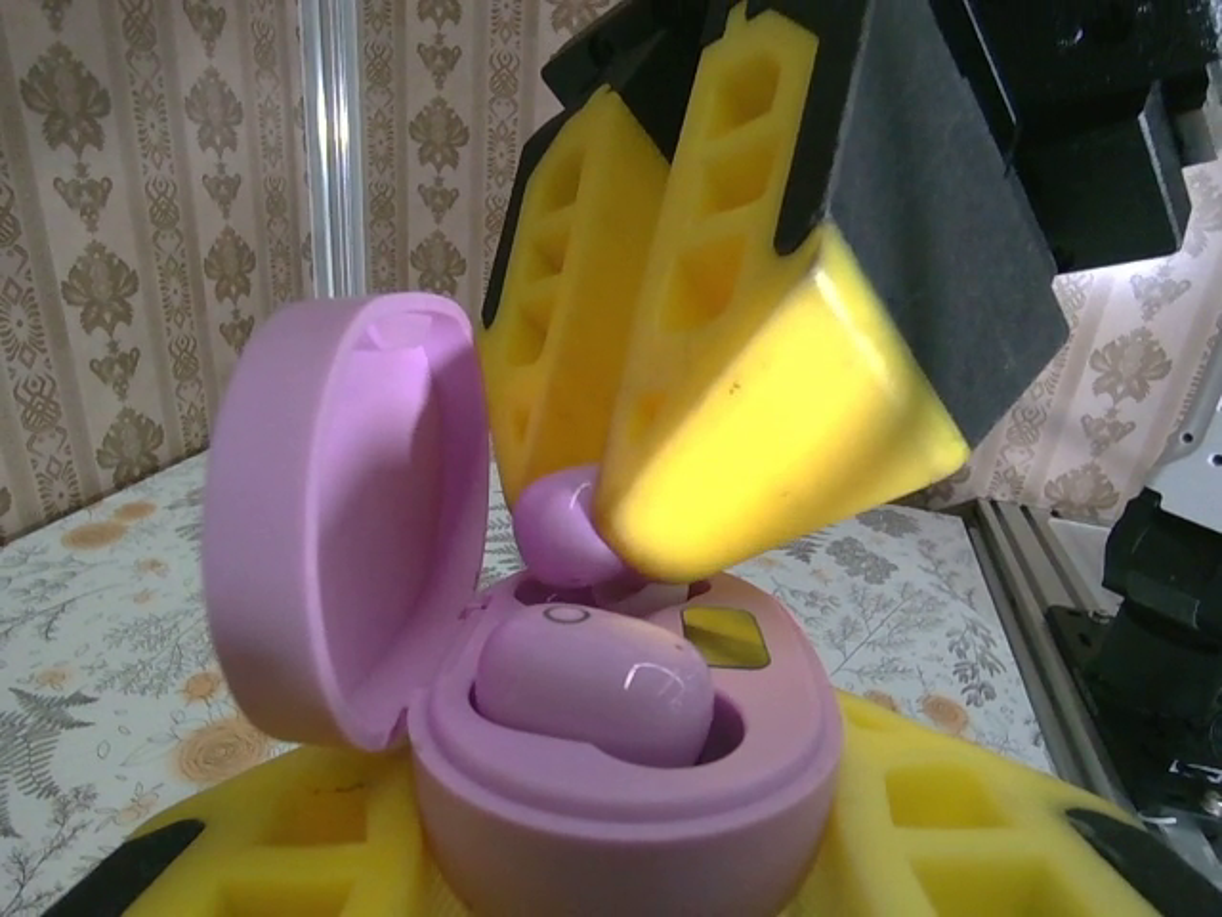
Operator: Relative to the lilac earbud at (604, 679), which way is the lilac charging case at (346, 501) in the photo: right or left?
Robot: Left
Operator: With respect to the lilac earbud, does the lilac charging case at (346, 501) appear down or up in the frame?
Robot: Up
